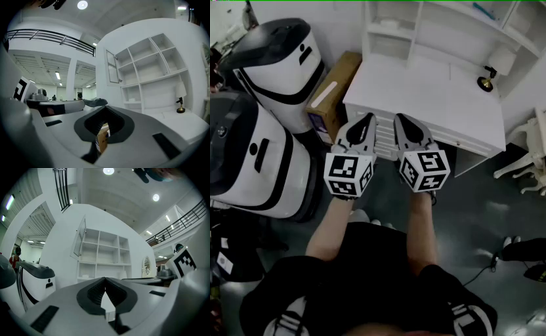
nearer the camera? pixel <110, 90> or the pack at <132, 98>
The pack at <132, 98>.
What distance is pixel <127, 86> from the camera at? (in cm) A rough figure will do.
68 cm.
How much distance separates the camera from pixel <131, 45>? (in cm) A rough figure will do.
66 cm.
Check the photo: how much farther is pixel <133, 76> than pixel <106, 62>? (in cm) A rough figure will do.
19 cm.
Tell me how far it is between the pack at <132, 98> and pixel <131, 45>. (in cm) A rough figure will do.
87 cm.
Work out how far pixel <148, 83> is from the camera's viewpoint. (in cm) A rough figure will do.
66 cm.
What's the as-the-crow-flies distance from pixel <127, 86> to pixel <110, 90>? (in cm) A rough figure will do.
63 cm.
